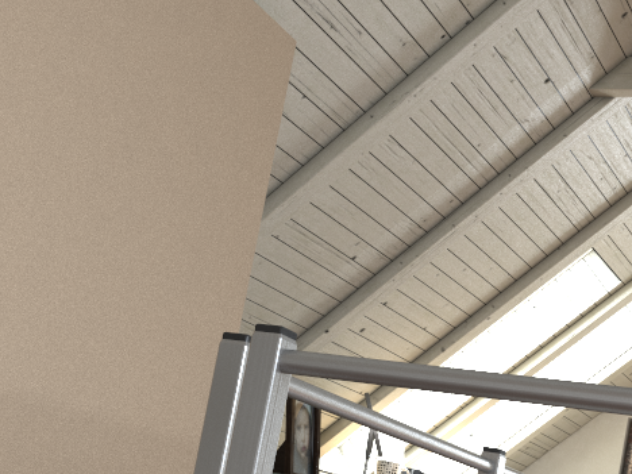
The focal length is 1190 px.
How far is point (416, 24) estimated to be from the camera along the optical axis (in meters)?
2.59

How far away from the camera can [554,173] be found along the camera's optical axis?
334 centimetres

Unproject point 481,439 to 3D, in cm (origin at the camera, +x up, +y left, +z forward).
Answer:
(-84, -69, 489)

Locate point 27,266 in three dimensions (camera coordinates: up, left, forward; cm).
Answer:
(-5, 41, 175)

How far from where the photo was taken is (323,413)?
3794mm

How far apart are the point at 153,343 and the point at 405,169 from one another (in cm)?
114

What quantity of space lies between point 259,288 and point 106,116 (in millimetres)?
1219

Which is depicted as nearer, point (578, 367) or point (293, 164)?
point (293, 164)

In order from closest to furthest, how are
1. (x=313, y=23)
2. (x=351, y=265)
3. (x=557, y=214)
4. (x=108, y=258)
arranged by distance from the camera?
1. (x=108, y=258)
2. (x=313, y=23)
3. (x=351, y=265)
4. (x=557, y=214)

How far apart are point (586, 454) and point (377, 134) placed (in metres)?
2.88

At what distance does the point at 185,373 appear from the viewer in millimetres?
2081

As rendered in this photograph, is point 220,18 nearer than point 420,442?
No

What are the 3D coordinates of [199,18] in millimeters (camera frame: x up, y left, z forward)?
(354, 189, 2089)

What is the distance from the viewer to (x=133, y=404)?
196cm

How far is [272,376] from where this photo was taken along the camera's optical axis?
1.11 meters

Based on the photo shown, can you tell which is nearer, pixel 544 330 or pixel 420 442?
pixel 420 442

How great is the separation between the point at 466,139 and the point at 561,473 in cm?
261

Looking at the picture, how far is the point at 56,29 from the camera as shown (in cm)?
180

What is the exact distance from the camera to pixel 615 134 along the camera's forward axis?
3.35 m

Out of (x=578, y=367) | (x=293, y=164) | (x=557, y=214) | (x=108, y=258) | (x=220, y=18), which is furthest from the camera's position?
(x=578, y=367)

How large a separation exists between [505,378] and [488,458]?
0.89 metres

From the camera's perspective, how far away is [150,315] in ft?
6.55

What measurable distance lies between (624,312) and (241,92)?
297cm
